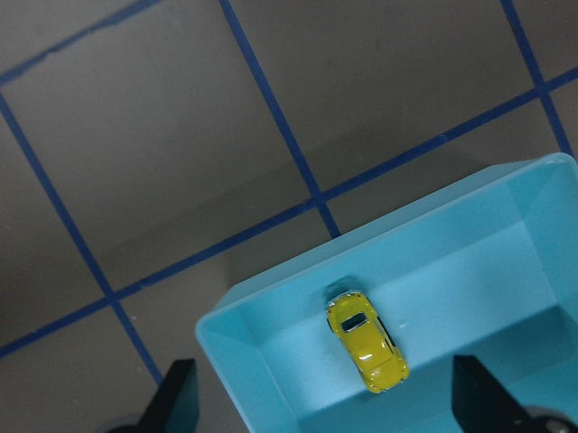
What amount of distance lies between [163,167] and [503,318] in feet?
1.25

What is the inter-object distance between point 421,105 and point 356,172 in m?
0.09

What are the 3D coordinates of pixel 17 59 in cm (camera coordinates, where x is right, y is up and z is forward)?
(-26.7, 15.3, 40.8)

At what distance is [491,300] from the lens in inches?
16.98

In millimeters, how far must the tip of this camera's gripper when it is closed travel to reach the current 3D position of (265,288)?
177

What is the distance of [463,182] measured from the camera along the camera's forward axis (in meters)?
0.39

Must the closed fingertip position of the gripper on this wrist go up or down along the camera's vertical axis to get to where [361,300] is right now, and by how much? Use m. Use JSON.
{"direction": "down", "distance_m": 0.026}

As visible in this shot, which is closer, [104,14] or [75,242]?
[104,14]

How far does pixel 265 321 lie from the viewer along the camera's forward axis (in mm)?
439

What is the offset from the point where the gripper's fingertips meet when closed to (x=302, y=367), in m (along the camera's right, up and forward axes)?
(0.001, -0.103, 0.286)

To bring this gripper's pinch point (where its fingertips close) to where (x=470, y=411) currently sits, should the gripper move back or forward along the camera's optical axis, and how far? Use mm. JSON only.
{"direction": "back", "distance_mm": 29}

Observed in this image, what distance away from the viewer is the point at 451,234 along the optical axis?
0.42 meters

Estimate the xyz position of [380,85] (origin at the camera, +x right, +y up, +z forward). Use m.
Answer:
(0.087, 0.127, 0.407)

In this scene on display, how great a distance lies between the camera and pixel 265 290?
1.093 ft

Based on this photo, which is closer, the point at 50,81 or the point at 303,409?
the point at 50,81

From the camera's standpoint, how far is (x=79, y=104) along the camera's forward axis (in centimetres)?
41.3

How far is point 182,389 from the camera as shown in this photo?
12.7 cm

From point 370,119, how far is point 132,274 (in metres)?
0.29

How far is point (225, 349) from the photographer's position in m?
0.37

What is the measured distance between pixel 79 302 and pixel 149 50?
0.27 metres

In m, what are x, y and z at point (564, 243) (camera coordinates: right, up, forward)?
(0.241, -0.023, 0.370)

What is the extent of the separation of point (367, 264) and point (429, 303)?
0.08 m

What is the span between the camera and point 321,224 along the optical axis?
0.43 meters

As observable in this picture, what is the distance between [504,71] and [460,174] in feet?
0.35

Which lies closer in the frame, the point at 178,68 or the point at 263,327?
the point at 178,68
